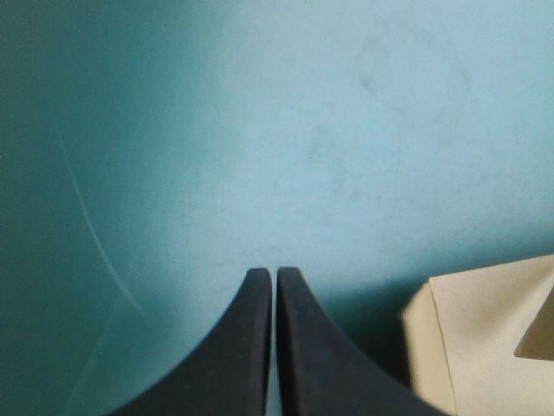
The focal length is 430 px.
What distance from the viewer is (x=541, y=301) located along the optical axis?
314 millimetres

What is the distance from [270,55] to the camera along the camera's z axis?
292mm

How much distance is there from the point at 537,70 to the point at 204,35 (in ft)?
0.912

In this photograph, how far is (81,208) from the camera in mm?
238

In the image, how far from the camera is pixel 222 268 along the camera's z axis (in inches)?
9.96

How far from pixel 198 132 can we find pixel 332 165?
0.092 meters

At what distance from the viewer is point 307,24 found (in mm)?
306

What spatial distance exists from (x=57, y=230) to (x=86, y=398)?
0.088 metres

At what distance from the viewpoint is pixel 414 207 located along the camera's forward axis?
0.984 ft

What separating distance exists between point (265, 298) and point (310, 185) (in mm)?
187

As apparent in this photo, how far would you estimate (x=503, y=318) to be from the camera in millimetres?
304

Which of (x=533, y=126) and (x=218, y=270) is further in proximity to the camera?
(x=533, y=126)

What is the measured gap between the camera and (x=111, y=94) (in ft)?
0.840

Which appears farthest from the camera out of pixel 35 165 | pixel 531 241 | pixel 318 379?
pixel 531 241

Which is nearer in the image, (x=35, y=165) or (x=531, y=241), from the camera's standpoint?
(x=35, y=165)

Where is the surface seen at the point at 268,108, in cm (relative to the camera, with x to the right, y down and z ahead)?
(-0.3, -5.2, 28.4)

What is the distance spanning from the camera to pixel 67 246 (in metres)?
0.232

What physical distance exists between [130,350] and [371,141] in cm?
20.1

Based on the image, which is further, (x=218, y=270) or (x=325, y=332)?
(x=218, y=270)

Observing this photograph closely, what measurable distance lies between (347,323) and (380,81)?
0.172 metres

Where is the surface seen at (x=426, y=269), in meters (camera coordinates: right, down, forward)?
(0.104, 0.056, 0.293)

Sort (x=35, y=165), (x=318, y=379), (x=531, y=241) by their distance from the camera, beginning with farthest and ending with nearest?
(x=531, y=241) → (x=35, y=165) → (x=318, y=379)

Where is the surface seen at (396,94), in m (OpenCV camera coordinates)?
(0.090, -0.068, 0.316)
